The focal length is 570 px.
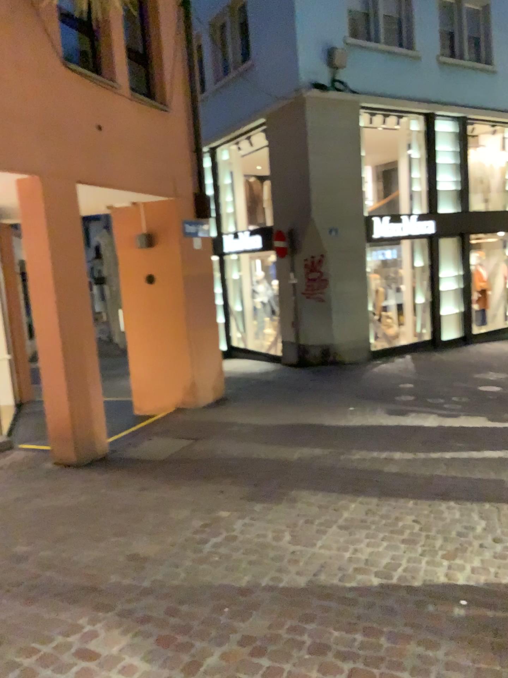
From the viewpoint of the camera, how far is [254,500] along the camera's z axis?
13.4ft

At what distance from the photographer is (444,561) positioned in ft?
10.1

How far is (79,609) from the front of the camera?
8.91 ft

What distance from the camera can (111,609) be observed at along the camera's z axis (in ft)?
8.89

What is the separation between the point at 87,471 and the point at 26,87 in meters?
3.26

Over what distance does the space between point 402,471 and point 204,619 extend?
243 centimetres

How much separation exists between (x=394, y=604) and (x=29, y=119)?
4.44 m

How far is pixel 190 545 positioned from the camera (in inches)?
133

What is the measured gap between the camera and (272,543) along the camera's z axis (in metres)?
3.37

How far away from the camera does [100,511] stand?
3.96m

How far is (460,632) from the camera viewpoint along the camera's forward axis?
2428 mm

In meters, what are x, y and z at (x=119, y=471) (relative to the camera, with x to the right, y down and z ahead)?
(-1.15, 1.20, 4.85)

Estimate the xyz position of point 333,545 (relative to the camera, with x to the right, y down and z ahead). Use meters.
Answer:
(0.47, 1.25, 3.32)

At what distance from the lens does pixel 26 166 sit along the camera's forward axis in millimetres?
4656

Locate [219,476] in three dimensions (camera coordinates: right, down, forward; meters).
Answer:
(-0.27, 1.19, 4.65)

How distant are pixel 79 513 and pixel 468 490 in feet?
9.08
